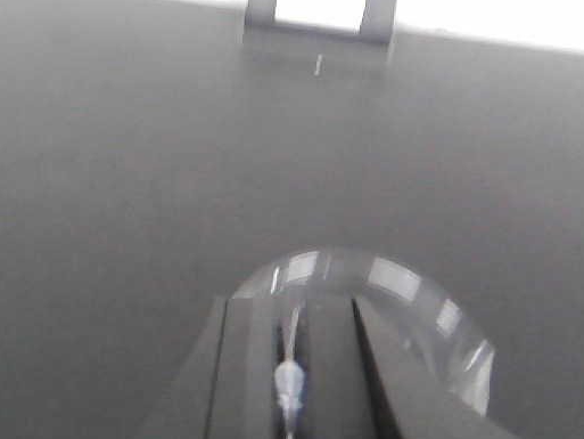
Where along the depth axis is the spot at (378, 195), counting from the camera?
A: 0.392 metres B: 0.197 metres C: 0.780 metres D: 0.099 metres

A: 0.392 metres

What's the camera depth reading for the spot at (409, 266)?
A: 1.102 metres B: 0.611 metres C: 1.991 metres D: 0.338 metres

D: 0.338 metres

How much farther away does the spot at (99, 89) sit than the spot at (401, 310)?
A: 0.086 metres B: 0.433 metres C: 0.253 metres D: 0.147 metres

D: 0.147 metres

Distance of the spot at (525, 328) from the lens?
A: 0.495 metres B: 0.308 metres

B: 0.308 metres

